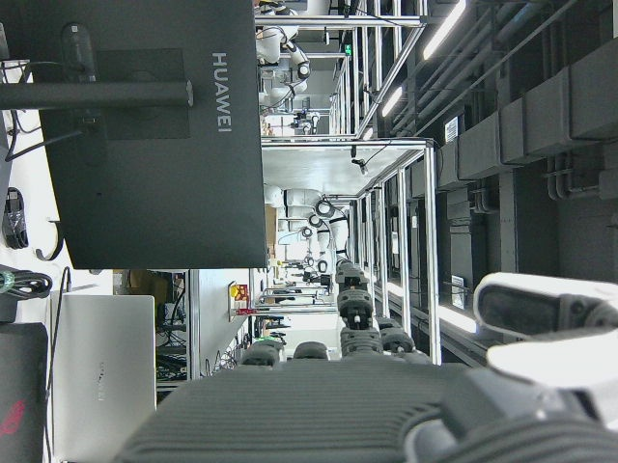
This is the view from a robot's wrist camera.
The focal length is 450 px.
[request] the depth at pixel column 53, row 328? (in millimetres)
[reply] 769 mm.
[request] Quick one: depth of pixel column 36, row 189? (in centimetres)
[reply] Its depth is about 75.8 cm.
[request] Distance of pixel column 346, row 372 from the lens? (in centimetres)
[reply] 10.9 cm or so.
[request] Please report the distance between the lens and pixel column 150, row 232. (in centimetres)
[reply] Close to 70.5 cm.
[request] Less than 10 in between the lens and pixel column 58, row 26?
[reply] no
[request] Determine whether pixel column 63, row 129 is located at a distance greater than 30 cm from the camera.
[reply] yes
